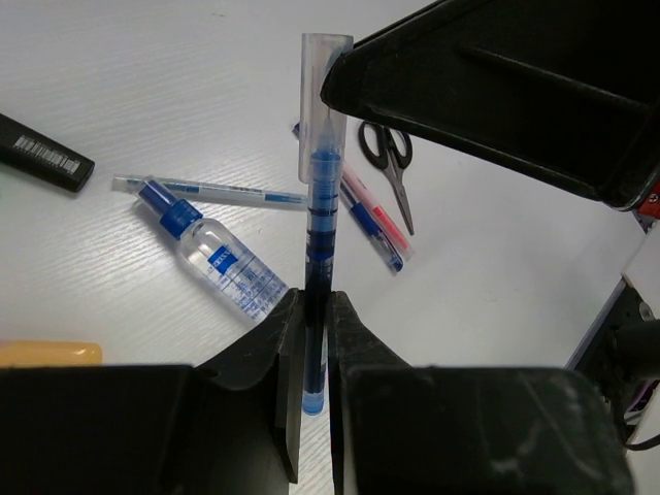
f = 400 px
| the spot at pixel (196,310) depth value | 25.9 centimetres |
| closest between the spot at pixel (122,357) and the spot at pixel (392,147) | the spot at pixel (122,357) |
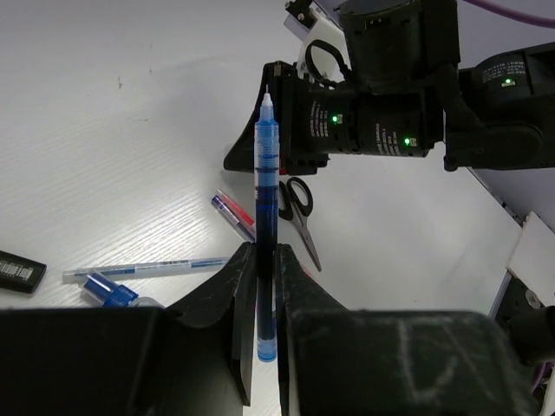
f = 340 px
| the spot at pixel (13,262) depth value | 24.7 centimetres |
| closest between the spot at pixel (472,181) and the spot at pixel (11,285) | the spot at pixel (11,285) |
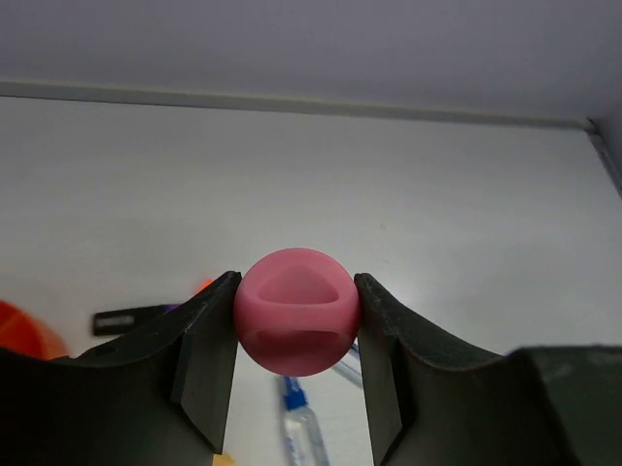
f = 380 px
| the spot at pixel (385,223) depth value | 51.7 centimetres |
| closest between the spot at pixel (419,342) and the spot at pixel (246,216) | the spot at pixel (419,342) |
